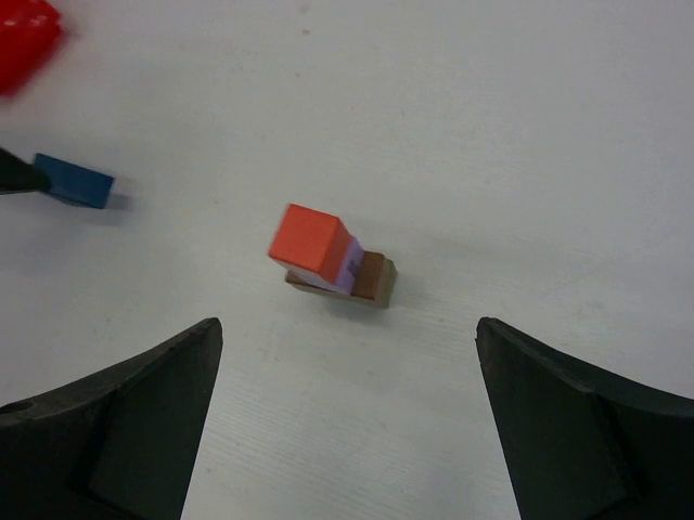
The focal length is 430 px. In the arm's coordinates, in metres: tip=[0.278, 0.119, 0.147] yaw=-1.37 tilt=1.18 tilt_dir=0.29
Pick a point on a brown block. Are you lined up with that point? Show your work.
Brown block: pixel (374, 282)
Going straight down, the gripper lands at: (399, 356)
Gap right in the picture ≈ -0.008 m
Gap up in the picture ≈ 0.038 m
Picture right, in the arm's axes = (cos(yaw), sin(yaw)) = (cos(-1.37), sin(-1.37)) = (0.199, -0.980)
Picture up, in the arm's axes = (-sin(yaw), cos(yaw)) = (0.980, 0.199)
Move = gap right × picture right + gap up × picture up = -0.008 × (0.199, -0.980) + 0.038 × (0.980, 0.199) = (0.036, 0.015) m
Goal = tip + move = (0.278, 0.119) + (0.036, 0.015) = (0.314, 0.134) m
Distance to move = √(0.036² + 0.015²) = 0.039 m
Lined up (within 0.02 m)? 0.039 ≥ 0.02, so no
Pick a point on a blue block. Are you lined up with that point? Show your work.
Blue block: pixel (76, 184)
Going straight down, the gripper lands at: (399, 356)
Gap right in the picture ≈ -0.252 m
Gap up in the picture ≈ 0.136 m
Picture right, in the arm's axes = (cos(yaw), sin(yaw)) = (cos(-1.37), sin(-1.37)) = (0.199, -0.980)
Picture up, in the arm's axes = (-sin(yaw), cos(yaw)) = (0.980, 0.199)
Move = gap right × picture right + gap up × picture up = -0.252 × (0.199, -0.980) + 0.136 × (0.980, 0.199) = (0.083, 0.274) m
Goal = tip + move = (0.278, 0.119) + (0.083, 0.274) = (0.361, 0.393) m
Distance to move = √(0.083² + 0.274²) = 0.286 m
Lined up (within 0.02 m)? 0.286 ≥ 0.02, so no
